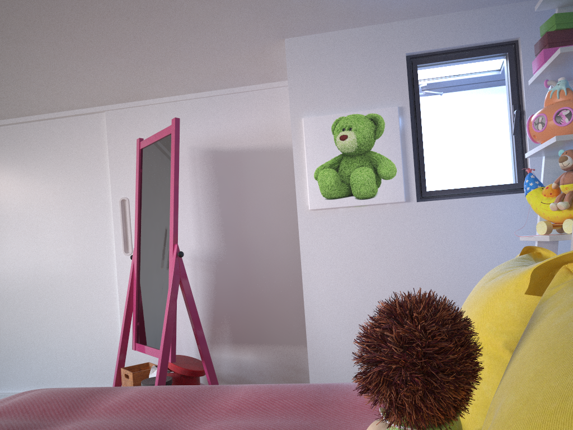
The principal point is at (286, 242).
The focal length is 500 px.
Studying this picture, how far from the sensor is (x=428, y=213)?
7.48 feet

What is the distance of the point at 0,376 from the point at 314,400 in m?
2.77

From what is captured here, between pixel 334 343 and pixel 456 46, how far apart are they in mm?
1482

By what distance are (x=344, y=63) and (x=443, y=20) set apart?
0.48 metres

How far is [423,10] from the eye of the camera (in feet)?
7.32

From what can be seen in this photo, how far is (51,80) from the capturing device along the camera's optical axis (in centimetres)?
270

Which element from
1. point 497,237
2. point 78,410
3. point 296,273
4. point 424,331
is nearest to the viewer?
point 424,331

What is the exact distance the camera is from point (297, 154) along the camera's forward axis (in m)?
2.39

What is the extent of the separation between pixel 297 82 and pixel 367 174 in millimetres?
567

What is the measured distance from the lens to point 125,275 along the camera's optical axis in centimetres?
298

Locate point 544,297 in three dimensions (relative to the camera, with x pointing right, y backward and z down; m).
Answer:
(0.35, -0.68, 0.07)

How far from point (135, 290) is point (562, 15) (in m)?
2.24

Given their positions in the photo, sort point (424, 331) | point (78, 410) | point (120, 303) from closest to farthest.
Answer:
point (424, 331), point (78, 410), point (120, 303)

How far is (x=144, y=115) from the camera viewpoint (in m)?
2.94

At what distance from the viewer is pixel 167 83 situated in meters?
2.75

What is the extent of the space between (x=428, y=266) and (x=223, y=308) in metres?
1.20

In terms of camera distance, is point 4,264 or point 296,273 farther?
point 4,264

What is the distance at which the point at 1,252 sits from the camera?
3.16m

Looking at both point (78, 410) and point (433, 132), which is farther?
point (433, 132)

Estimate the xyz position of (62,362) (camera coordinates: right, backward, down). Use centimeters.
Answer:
(-139, -309, 75)

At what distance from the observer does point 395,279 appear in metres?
2.31

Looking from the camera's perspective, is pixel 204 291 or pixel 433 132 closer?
pixel 433 132

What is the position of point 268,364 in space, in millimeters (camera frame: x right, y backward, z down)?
(-100, -2811, 691)
